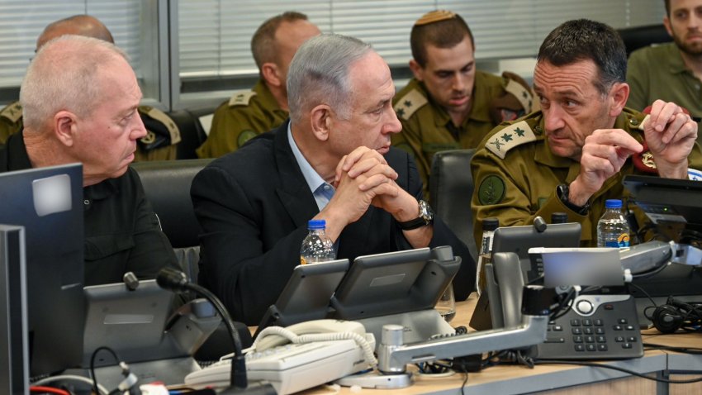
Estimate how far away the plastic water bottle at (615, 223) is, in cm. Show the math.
Opposite edges: (613, 199), (613, 247)
Real span parallel to the image plane ≈ 12.7 cm
Apparent span = 247 - 199 = 48 px
Focal length ≈ 1920 px
Distance = focal length · real span / apparent span = 1920 · 12.7 / 48 = 508.0 cm
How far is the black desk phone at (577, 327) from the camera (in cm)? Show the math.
Opposite edges: (489, 308), (642, 339)
Real span parallel to the image plane ≈ 31.6 cm
Apparent span = √((642 - 489)² + (339 - 308)²) = 156 px
Distance = focal length · real span / apparent span = 1920 · 31.6 / 156 = 388.9 cm
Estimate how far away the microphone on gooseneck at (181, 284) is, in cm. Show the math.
Opposite edges: (162, 269), (246, 387)
Real span parallel to the image plane ≈ 24.3 cm
Apparent span = √((246 - 162)² + (387 - 269)²) = 145 px
Distance = focal length · real span / apparent span = 1920 · 24.3 / 145 = 321.8 cm
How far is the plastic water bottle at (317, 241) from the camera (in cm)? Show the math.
Opposite edges: (317, 219), (317, 263)
Real span parallel to the image plane ≈ 10.3 cm
Apparent span = 263 - 219 = 44 px
Distance = focal length · real span / apparent span = 1920 · 10.3 / 44 = 449.5 cm
